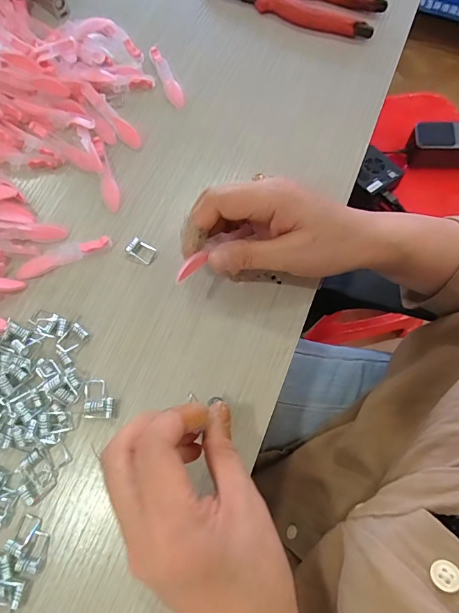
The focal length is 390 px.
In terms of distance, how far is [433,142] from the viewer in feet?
2.059

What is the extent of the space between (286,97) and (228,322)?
22.6cm

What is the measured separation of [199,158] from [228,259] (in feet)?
0.430

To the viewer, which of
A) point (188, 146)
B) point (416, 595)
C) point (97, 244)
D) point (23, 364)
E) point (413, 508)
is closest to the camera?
point (416, 595)

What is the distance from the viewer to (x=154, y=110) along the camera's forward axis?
14.33 inches

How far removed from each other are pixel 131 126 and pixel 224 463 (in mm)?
296

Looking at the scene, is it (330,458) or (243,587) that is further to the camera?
(330,458)

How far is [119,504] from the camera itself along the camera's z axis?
0.173 metres

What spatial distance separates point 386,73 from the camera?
0.366m

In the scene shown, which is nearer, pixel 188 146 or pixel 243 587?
pixel 243 587

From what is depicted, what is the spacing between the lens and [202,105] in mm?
367

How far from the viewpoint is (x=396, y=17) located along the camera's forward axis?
0.385 meters

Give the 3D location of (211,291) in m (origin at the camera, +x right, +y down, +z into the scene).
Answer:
(-0.015, -0.011, 0.297)

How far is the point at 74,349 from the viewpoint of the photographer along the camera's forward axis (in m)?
0.282

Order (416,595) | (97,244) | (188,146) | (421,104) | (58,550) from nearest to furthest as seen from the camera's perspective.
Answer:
(416,595) → (58,550) → (97,244) → (188,146) → (421,104)

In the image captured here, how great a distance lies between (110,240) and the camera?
0.313 metres

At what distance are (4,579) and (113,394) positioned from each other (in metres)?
0.126

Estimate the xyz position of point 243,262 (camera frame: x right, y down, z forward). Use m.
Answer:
(0.008, -0.029, 0.261)

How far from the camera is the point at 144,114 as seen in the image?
0.362 m

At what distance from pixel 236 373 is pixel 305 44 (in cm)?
32.7

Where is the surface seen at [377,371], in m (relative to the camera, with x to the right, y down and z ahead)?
(0.141, 0.063, 0.380)

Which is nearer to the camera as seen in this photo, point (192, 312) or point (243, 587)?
point (243, 587)

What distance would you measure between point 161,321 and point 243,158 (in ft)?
0.530
